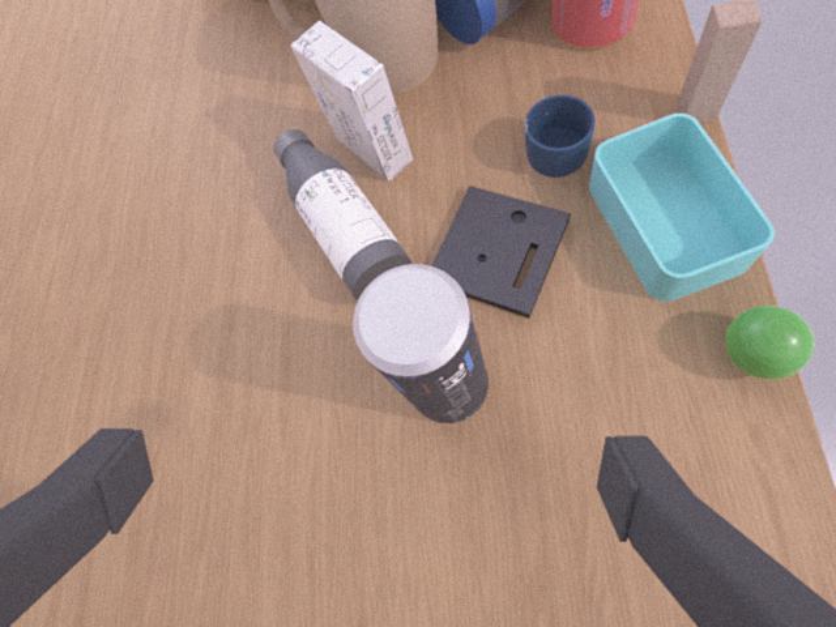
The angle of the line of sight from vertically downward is 23°.
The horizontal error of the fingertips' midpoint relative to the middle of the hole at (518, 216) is 19.3 centimeters.
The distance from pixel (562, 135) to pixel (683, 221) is 11.0 centimeters.
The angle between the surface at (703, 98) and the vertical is 0°.
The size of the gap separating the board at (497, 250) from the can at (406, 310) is 3.6 centimeters.
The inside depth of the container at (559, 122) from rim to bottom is 3.0 centimeters.
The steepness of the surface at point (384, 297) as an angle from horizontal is 0°.
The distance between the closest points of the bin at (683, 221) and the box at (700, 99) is 2.3 centimeters.
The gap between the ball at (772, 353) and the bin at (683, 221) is 2.8 centimeters.
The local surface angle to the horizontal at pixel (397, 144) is 90°.
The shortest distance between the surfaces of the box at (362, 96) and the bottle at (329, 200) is 2.0 centimeters.
